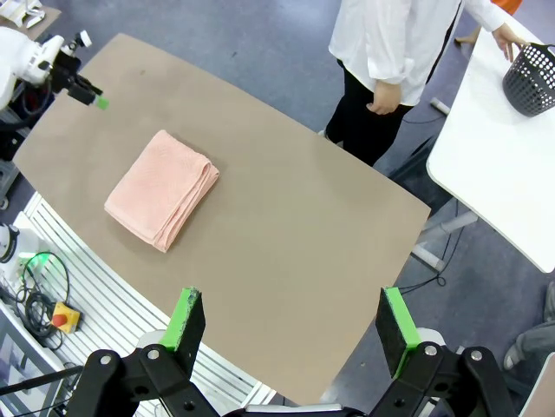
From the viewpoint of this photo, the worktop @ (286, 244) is 74.1 cm away.
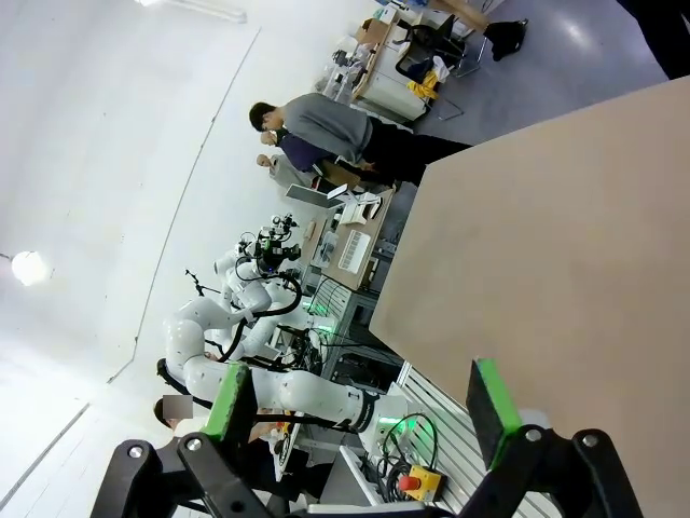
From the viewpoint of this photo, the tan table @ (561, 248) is 57.1 cm away.
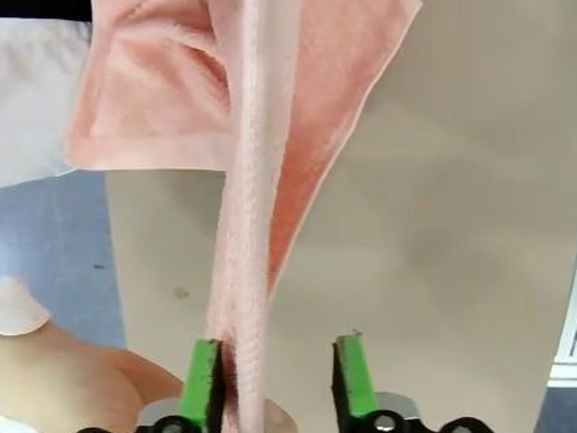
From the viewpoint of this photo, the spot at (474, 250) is 53.0 cm away.
